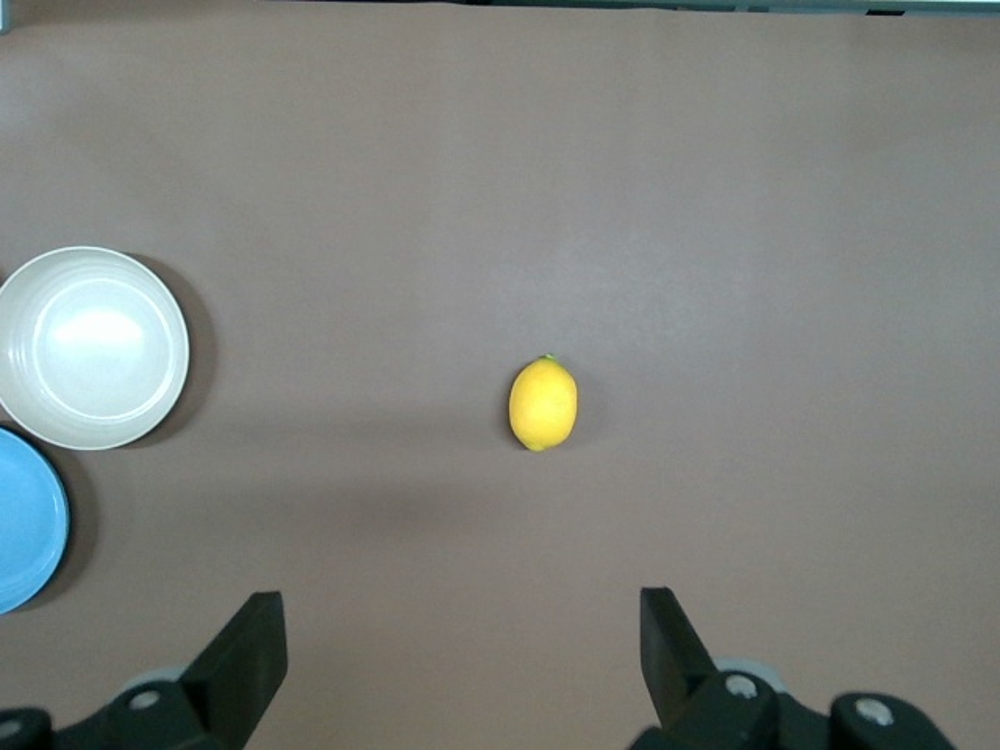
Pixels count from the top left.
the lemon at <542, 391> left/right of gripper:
right
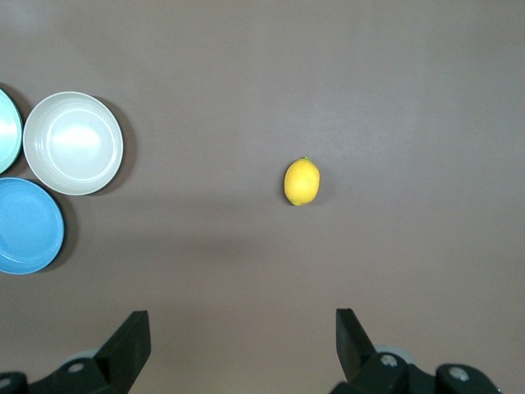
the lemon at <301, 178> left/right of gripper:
right
